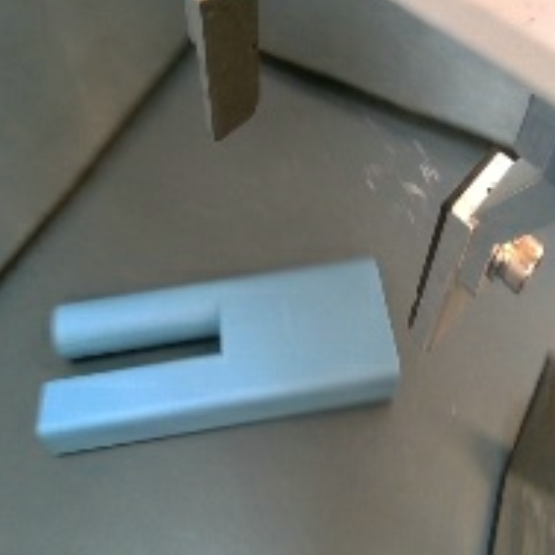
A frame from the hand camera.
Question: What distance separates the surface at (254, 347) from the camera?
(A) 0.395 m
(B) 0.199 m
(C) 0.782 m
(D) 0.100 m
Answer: (B) 0.199 m

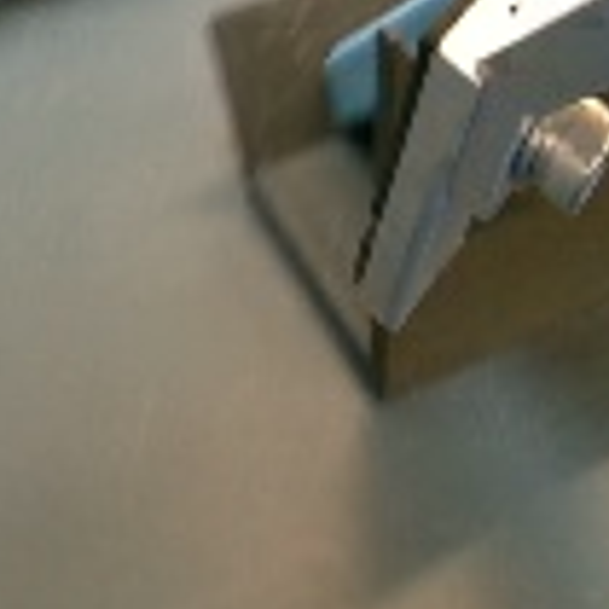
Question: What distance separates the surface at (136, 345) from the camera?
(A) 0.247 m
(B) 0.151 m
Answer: (A) 0.247 m

